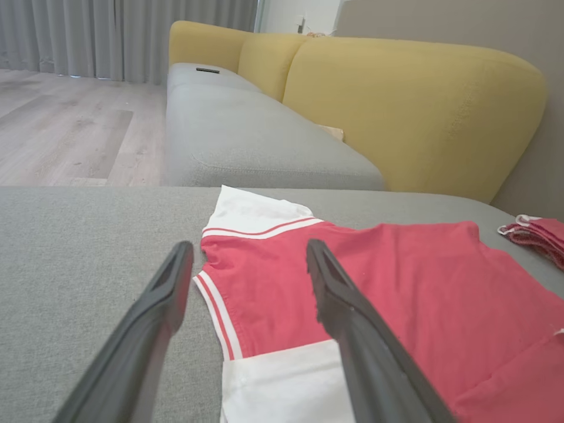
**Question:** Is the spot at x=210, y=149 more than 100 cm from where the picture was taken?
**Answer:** nope

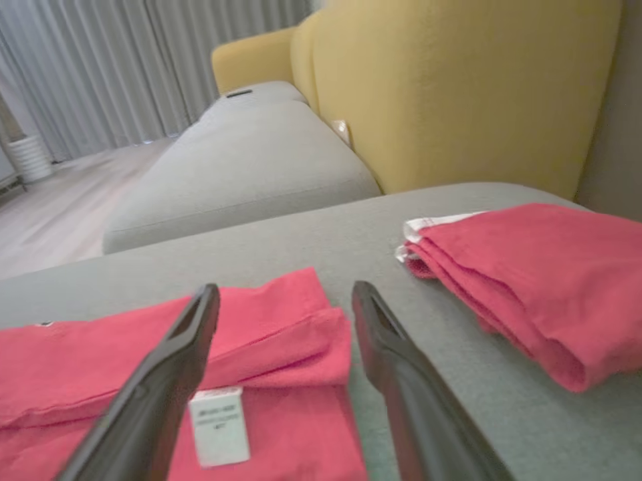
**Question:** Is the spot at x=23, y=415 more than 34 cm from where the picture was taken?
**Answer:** nope

